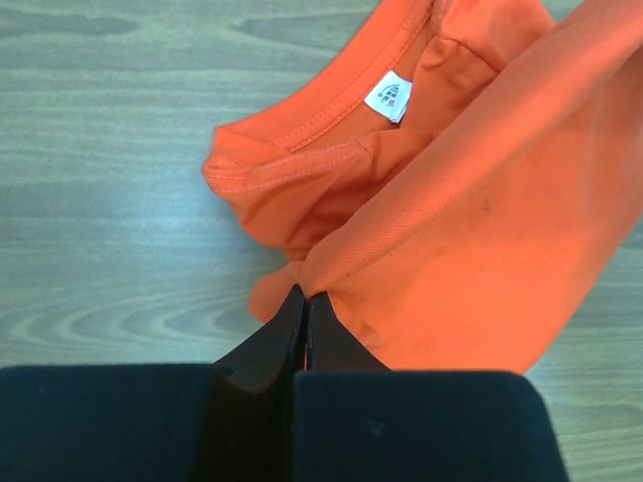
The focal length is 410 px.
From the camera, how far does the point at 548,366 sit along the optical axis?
0.895ft

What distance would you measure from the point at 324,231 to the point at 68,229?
13.9 centimetres

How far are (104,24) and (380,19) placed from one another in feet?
0.500

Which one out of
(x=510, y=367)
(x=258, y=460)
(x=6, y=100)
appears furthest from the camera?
(x=510, y=367)

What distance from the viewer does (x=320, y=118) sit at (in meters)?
0.236

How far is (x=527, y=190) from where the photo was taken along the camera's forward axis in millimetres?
240

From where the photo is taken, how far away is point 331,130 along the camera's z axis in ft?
0.780

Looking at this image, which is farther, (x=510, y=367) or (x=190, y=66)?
(x=510, y=367)

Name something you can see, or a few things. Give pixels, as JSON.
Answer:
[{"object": "cloth", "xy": [481, 228]}]

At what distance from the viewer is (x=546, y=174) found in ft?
0.793

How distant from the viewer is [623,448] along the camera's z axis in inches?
11.27

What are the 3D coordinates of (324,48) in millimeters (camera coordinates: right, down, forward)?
(2, -112, 237)

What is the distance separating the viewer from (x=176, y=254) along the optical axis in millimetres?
231

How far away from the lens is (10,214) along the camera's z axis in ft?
0.712

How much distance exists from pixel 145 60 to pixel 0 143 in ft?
0.284

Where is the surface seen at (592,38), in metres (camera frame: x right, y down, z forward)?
(0.094, -0.070, 0.140)

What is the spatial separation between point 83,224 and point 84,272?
2.6 centimetres

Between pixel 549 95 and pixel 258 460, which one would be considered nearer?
pixel 258 460
